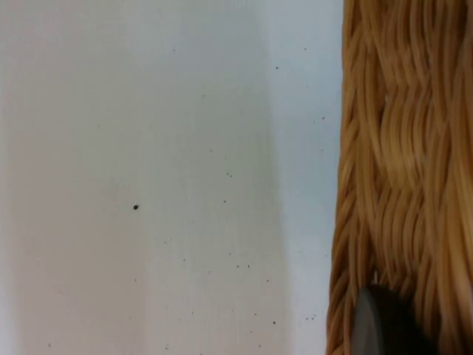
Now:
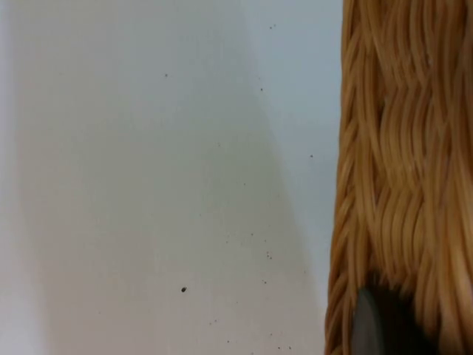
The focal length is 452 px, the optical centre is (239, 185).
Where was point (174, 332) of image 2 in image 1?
[128, 252]
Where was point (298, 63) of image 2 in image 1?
out of view
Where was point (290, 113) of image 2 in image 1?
[254, 19]
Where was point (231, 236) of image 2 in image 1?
[189, 153]
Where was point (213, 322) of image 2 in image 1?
[170, 241]
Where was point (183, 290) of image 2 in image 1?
[135, 207]
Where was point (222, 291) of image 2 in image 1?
[180, 211]
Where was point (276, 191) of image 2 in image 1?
[237, 106]
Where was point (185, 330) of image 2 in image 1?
[140, 249]
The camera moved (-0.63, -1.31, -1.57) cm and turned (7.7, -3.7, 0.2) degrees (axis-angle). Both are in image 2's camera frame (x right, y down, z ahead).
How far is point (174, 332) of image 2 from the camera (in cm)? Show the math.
Match in image 1: (128, 252)
Lens distortion: small
Corrected for the turn = (128, 252) rotated by (-7.7, 3.7, -0.2) degrees = (156, 315)
Disparity in x = 156 - 174 = -18 px
Pixels from centre = 156 - 239 = -83 px
Depth = (focal length × move right - pixels from centre × move ahead) / disparity = (452 × (-0.63) - (-83) × (-1.57)) / (-18) = (-284.76 - 130.31) / (-18) = -415.07 / (-18) = 23.1 cm
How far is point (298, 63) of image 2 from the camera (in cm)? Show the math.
Match in image 1: out of view, so can't triangulate
Depth ≈ 28.4 cm
